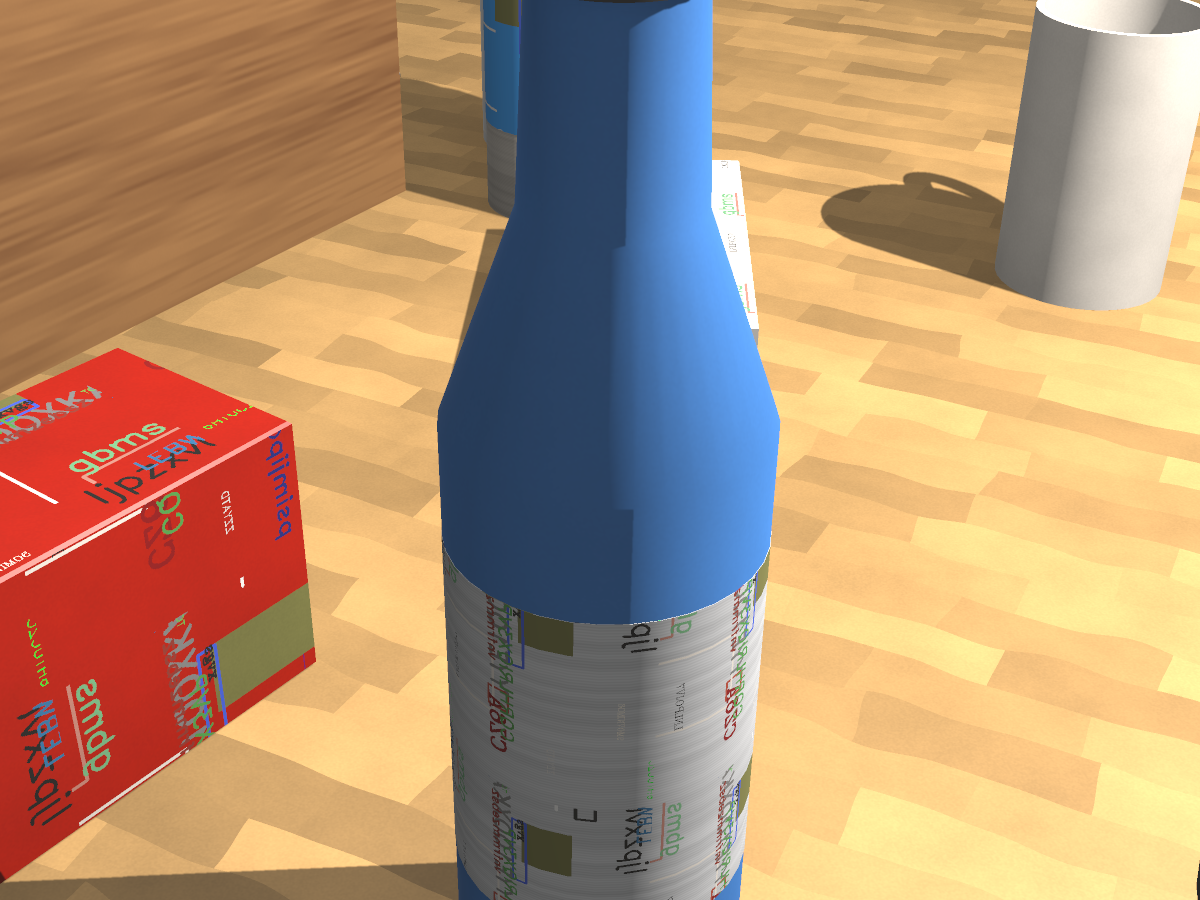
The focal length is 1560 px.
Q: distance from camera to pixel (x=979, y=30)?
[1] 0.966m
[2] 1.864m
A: [1]
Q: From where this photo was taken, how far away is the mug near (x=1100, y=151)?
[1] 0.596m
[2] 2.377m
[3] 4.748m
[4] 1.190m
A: [1]
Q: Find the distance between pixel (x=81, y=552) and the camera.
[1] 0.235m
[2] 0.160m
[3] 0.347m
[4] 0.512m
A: [3]
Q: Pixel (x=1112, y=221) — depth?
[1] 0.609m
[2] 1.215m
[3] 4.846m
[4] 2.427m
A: [1]
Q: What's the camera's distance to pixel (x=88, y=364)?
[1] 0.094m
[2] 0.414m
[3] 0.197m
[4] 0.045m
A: [2]
